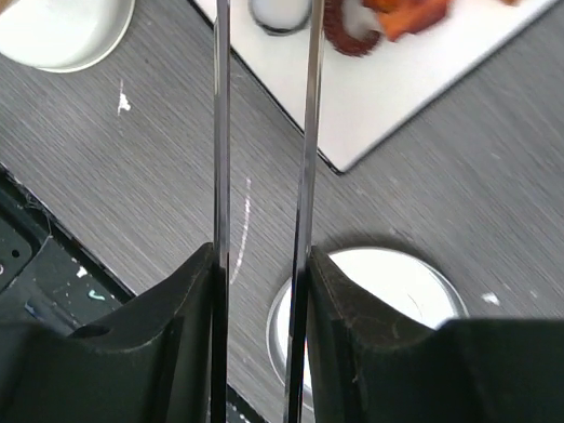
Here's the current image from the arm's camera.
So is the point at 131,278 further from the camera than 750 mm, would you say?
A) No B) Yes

A

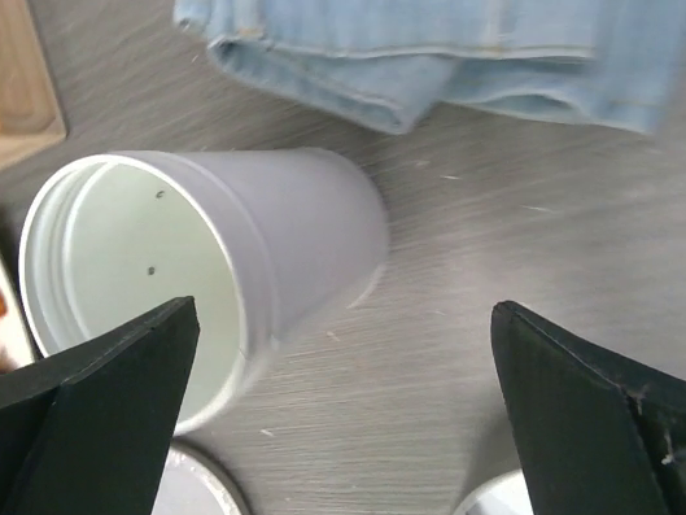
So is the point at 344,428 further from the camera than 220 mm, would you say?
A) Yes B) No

A

